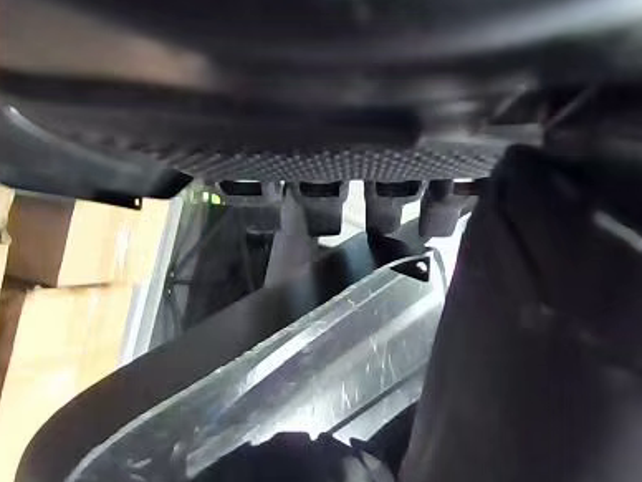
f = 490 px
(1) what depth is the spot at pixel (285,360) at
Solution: 14.0 centimetres
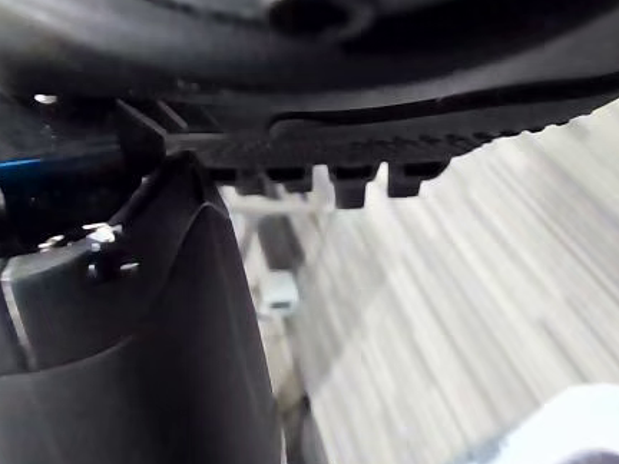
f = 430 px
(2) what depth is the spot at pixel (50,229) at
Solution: 6.1 centimetres
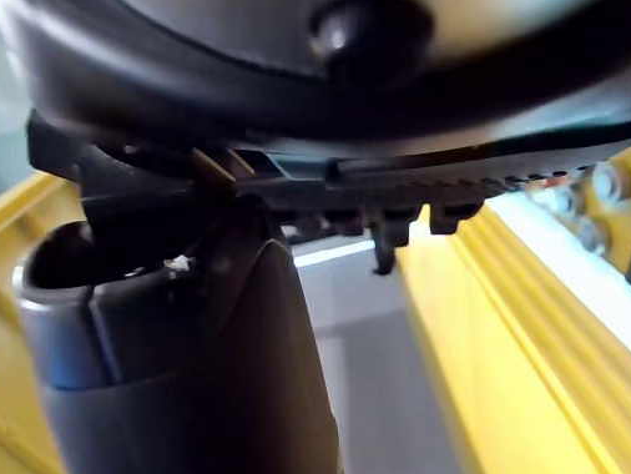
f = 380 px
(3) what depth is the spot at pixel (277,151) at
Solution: 6.4 centimetres
